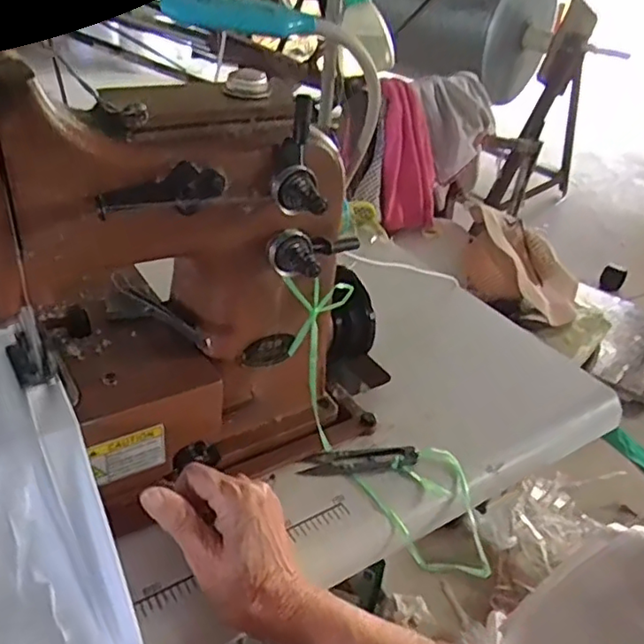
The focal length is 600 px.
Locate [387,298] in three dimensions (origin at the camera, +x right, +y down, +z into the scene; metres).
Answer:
(0.075, -0.027, 0.687)

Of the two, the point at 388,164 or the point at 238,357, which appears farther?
the point at 388,164

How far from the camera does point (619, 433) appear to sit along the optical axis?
1.626m

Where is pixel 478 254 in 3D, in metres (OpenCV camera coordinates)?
(0.329, -0.142, 1.272)

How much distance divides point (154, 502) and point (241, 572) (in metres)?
0.069

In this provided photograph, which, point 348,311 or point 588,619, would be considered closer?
point 348,311

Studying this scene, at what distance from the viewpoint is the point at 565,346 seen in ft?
4.147

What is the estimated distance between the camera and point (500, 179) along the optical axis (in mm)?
2368

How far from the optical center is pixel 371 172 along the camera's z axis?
1.216 meters

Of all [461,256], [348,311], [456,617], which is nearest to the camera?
[348,311]

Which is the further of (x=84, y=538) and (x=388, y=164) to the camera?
(x=388, y=164)

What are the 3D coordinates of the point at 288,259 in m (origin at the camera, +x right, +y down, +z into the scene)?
(-0.023, -0.043, 0.419)

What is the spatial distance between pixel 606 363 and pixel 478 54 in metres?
1.411

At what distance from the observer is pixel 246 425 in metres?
0.504

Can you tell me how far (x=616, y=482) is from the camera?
1505 mm

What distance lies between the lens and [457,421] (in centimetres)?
62.9

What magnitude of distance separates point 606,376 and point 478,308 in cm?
143.2

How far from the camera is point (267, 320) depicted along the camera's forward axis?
0.469 meters

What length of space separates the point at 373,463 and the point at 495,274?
835 mm

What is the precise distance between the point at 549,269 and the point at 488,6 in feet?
5.327

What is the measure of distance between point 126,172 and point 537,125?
8.245 feet

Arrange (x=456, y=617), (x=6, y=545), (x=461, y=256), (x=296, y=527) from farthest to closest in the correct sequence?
(x=461, y=256)
(x=456, y=617)
(x=296, y=527)
(x=6, y=545)

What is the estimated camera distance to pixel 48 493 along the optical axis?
14.48 inches
